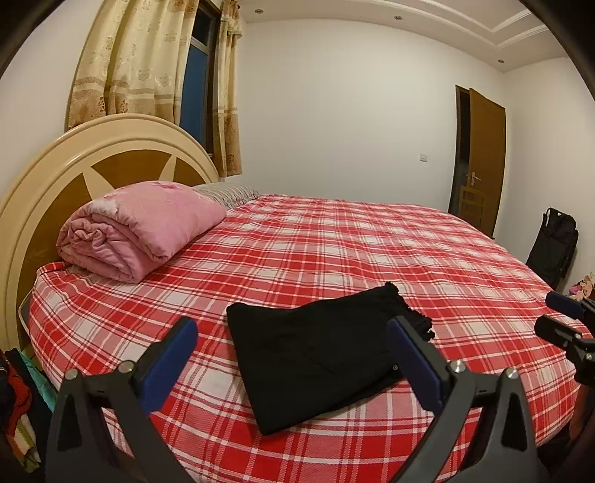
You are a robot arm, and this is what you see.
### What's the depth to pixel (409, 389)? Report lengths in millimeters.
244mm

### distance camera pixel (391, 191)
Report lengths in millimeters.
2061mm

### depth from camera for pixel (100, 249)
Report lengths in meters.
0.406m

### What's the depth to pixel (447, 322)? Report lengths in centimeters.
36.5cm

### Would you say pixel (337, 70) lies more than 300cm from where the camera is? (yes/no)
no

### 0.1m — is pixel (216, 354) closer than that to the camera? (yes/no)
no

